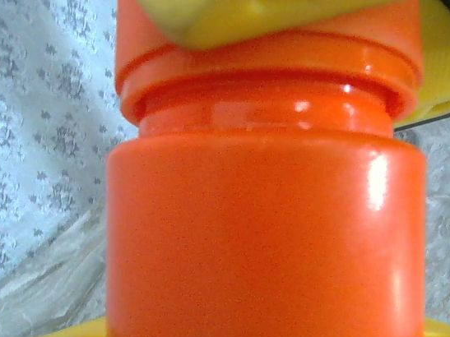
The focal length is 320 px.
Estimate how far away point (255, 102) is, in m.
0.048
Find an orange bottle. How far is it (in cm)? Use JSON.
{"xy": [266, 193], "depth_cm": 4.5}
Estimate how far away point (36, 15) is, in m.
0.411
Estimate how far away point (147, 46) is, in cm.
4.9
